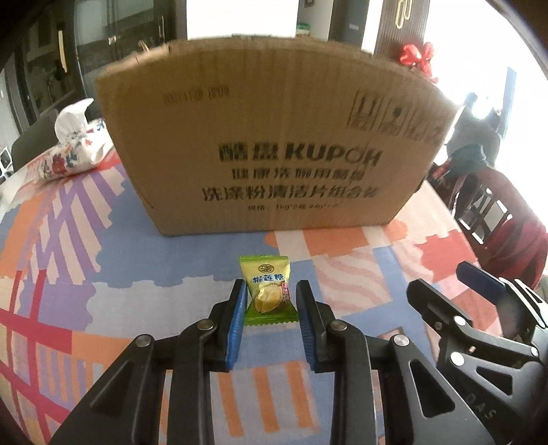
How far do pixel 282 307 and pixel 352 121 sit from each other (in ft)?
0.37

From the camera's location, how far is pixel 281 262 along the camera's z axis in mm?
135

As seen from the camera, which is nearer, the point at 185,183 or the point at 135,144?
the point at 135,144

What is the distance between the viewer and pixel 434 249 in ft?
0.62

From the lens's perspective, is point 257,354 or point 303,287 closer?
point 303,287

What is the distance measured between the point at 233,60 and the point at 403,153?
12.1 cm

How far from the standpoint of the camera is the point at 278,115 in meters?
0.10

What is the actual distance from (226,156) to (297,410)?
0.17m

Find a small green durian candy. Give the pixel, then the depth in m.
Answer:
(265, 274), 0.125 m

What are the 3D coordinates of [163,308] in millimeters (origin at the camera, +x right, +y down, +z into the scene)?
(-85, 59, 142)

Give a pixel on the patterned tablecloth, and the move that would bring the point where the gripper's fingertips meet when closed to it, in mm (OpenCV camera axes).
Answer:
[103, 274], offset (-160, 5, 20)

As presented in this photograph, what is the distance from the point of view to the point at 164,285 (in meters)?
0.15

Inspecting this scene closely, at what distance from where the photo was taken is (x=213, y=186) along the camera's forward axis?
0.13m

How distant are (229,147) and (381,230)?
0.17m

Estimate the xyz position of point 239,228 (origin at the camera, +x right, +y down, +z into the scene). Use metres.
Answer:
(-0.027, -0.004, 0.179)

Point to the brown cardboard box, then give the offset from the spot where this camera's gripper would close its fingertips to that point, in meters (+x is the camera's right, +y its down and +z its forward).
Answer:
(274,136), offset (0.002, -0.087, -0.024)

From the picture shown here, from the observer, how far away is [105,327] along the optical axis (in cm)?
12.3

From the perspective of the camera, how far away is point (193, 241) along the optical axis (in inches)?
7.06

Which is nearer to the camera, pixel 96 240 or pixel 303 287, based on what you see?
pixel 303 287

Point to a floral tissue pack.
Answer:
(71, 151)

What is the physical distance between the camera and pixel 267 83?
7.9cm
